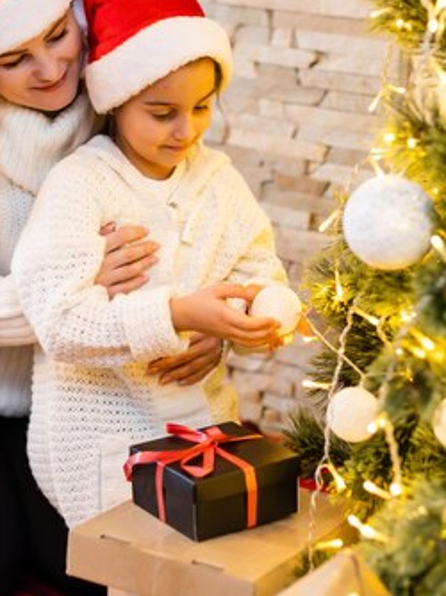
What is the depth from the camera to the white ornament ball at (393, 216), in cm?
132.9
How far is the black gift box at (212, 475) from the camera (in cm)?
161.3
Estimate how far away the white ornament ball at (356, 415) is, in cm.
147.1
